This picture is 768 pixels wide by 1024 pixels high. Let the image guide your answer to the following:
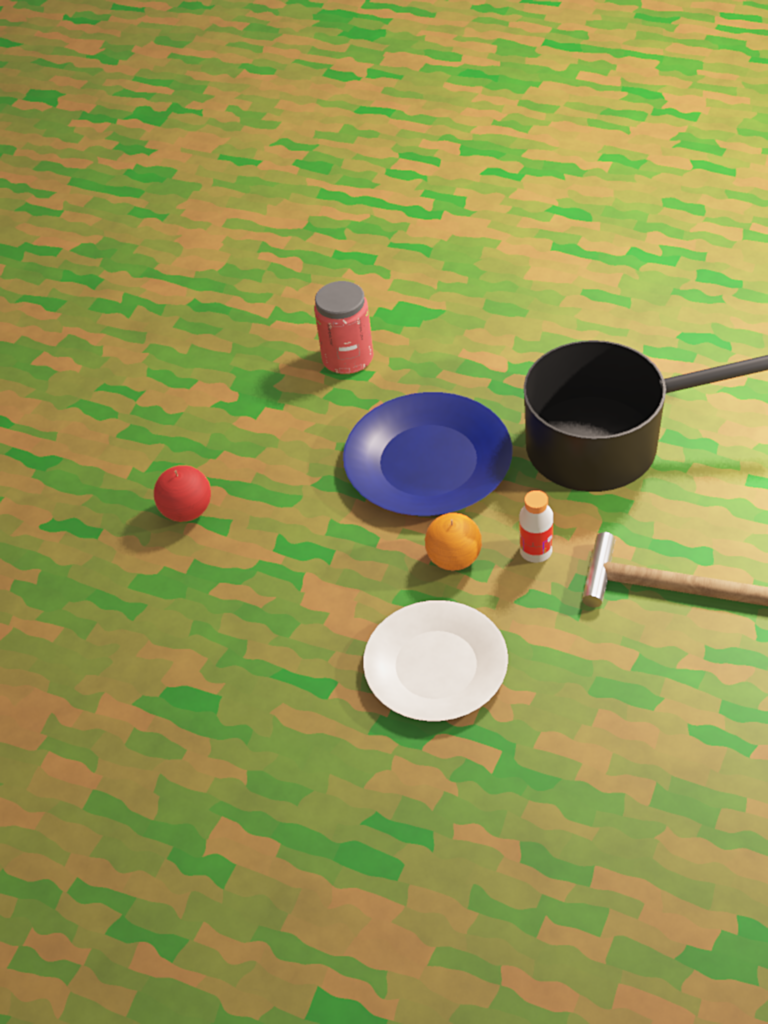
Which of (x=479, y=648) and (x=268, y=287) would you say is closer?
(x=479, y=648)

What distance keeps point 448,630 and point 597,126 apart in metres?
1.20

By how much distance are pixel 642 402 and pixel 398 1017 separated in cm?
96.3

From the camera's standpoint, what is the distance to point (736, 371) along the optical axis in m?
1.84

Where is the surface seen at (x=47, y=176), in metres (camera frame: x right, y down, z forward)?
(-0.647, -0.645, 2.520)

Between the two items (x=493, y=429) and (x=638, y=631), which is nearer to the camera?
(x=638, y=631)

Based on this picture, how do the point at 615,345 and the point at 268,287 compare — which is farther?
the point at 268,287

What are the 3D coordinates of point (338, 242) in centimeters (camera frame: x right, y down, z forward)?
(-8.0, -47.6, 231.2)

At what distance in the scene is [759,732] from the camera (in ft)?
5.29

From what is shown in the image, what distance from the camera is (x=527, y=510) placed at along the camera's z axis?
174.9 cm

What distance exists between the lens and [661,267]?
2.20 metres

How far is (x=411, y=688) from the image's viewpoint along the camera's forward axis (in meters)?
1.69

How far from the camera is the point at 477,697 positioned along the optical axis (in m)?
1.66

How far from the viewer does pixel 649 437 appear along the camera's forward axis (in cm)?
184.2

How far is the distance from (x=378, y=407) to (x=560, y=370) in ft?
0.92

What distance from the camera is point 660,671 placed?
5.512 feet

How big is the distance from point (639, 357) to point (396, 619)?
0.53 meters
